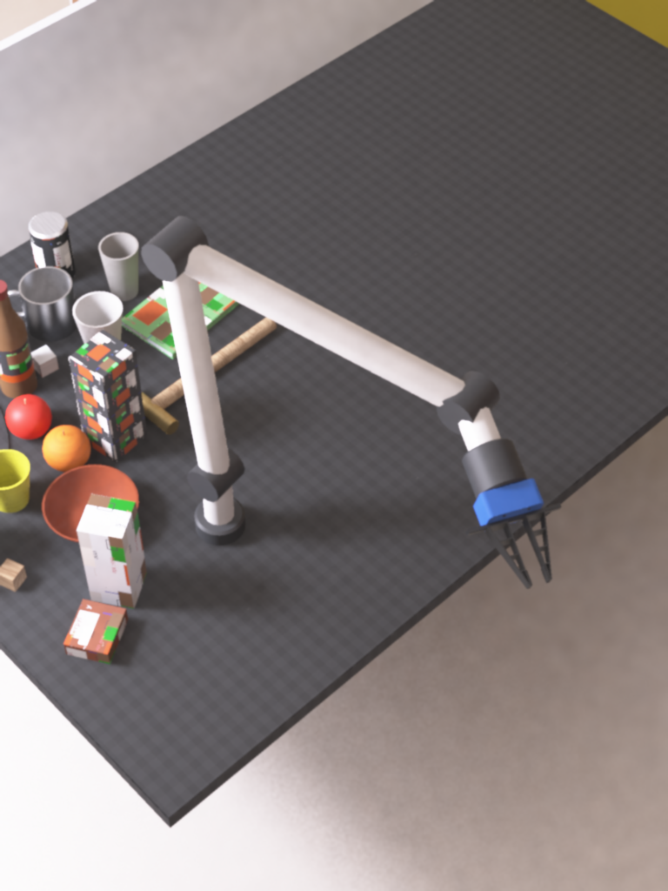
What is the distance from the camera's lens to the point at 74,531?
2.449 meters

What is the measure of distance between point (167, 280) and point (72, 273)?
801mm

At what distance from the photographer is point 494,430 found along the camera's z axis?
207.1cm

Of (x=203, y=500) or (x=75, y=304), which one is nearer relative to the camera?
(x=203, y=500)

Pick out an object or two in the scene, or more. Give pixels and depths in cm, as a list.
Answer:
- cube (11, 574): 236.8 cm
- bowl (76, 492): 248.6 cm

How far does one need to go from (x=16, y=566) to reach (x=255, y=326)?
1.976ft

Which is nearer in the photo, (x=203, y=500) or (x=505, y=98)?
(x=203, y=500)

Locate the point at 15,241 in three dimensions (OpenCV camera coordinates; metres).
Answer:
(-0.621, -0.397, 3.096)

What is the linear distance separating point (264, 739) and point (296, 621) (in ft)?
0.650

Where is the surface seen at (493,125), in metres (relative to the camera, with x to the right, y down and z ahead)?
(0.307, -0.615, 3.061)

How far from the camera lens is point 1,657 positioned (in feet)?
9.944

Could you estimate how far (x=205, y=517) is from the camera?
2.428 meters

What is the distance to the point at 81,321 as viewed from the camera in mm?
2659

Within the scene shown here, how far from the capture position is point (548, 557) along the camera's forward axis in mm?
2021

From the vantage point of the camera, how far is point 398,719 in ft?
9.684

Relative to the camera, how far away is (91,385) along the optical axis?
2.416m

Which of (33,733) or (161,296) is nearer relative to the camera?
(161,296)

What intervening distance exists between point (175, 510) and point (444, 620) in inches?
31.43
